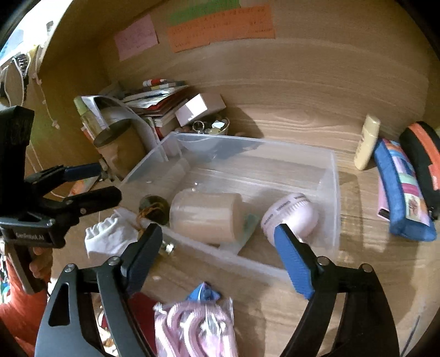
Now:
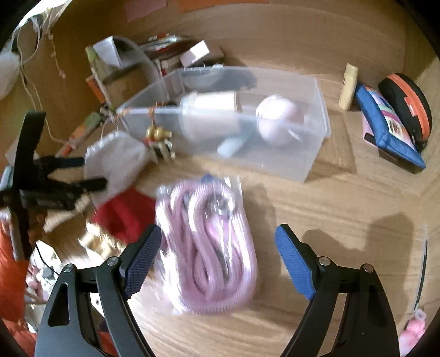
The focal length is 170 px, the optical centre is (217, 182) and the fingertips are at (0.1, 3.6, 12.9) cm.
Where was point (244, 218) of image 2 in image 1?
[233, 339]
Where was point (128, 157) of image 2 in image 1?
[125, 242]
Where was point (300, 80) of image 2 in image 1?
[313, 151]
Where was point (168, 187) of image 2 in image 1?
[165, 305]
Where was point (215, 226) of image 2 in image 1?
[207, 343]
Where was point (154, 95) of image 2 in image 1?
[151, 163]
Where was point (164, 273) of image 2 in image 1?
out of view
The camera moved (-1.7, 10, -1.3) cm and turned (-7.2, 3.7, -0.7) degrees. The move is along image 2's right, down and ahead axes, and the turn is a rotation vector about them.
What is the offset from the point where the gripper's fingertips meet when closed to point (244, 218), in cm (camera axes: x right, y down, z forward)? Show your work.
Match in image 1: (233, 339)
Lens distortion: too large to triangulate
Depth by eye ~ 13.7 cm
Right of the camera ~ 2.3 cm
Down from the camera ~ 3.0 cm
Offset = (right, down, depth) - fingertips = (2.3, 3.0, 13.7) - (0.1, 3.6, 12.9) = (2.2, -0.6, 0.8) cm
Between the fingers? maybe
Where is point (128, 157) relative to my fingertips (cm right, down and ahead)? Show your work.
Match in image 1: (125, 242)
Lens distortion: too large to triangulate
Depth by eye ~ 20.1 cm
Right of the camera ~ -11.8 cm
Down from the camera ~ -3.4 cm
Offset = (right, down, depth) - fingertips = (-11.8, -3.4, 20.1) - (0.1, 3.6, 12.9) = (-11.9, -7.0, 7.2) cm
Between the fingers? no
